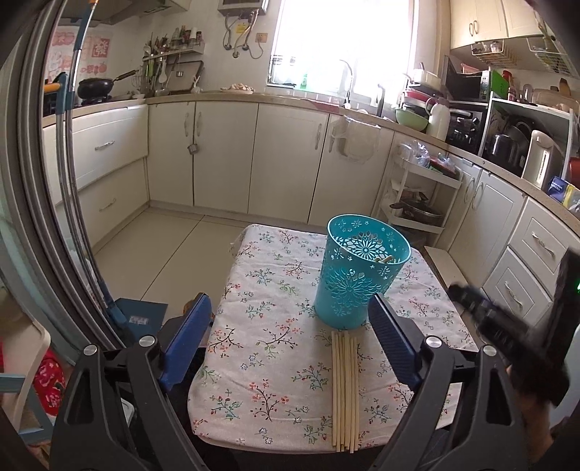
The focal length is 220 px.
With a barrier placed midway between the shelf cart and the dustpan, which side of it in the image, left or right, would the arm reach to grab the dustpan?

left

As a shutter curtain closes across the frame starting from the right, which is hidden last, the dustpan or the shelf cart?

the dustpan

